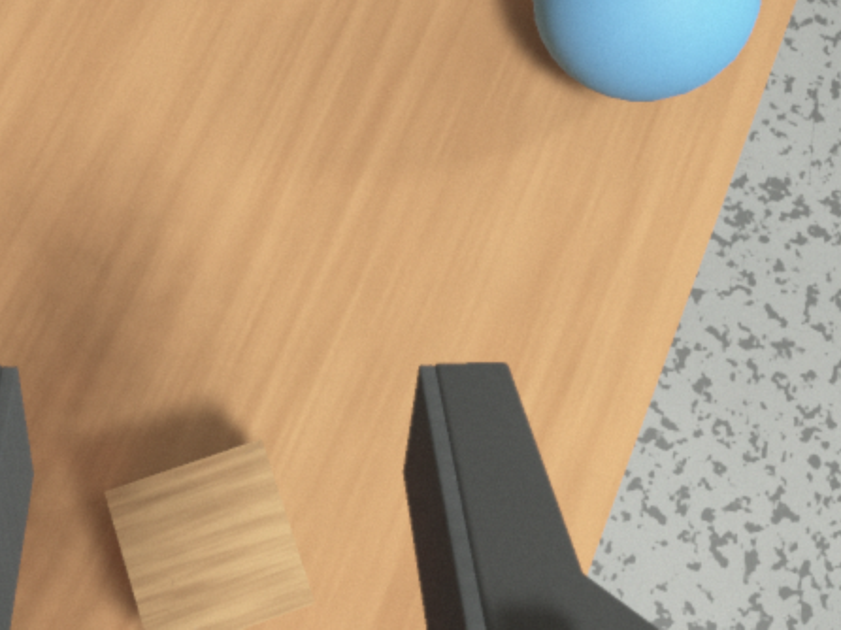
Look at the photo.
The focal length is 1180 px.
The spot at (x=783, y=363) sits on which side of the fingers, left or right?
Right
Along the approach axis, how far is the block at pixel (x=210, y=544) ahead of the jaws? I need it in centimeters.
7.3 centimeters
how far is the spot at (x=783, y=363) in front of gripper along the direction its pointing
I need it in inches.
5.3 inches
